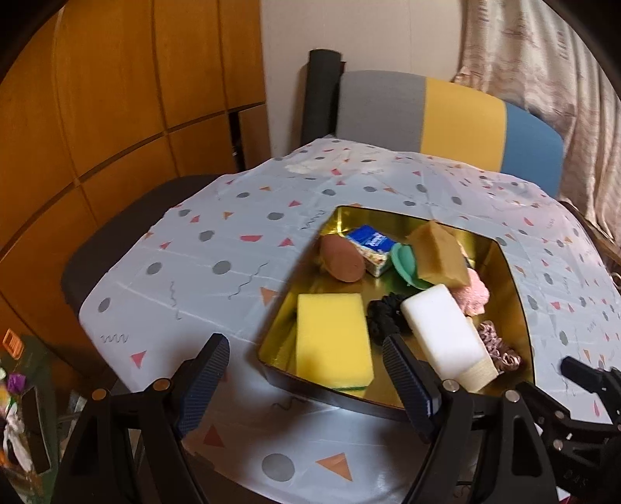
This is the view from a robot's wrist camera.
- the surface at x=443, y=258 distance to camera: 233 millimetres
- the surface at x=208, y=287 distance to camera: 322 millimetres
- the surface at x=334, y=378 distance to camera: 197 millimetres
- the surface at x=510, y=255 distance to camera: 344 millimetres
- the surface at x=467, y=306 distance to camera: 241 millimetres
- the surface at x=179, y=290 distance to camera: 318 millimetres
